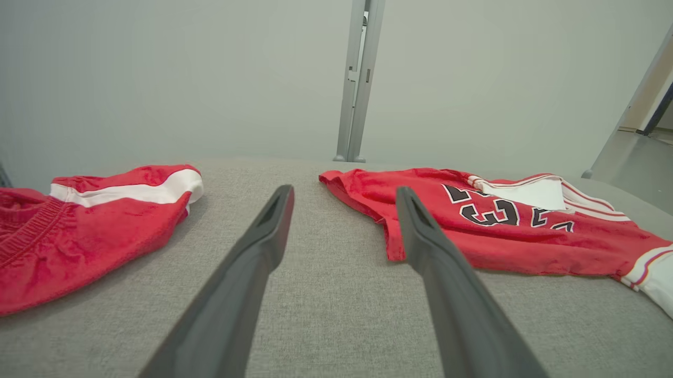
Relative to the camera, pixel (359, 24) sits at a depth of 63.5 centimeters.
Seen from the camera, pixel (227, 85) lies at a depth of 66.6 centimeters.
From the lens, pixel (101, 123) is about 66.5 centimeters away.
Straight-line distance, pixel (350, 125) to pixel (202, 93): 40.8 centimeters.
Going straight from pixel (73, 14) to pixel (227, 85) covers 36.2 centimeters.
In camera coordinates, pixel (350, 125) has a depth of 76.1 centimeters.
Measured from the camera, pixel (155, 28) is 58.4 centimeters away.
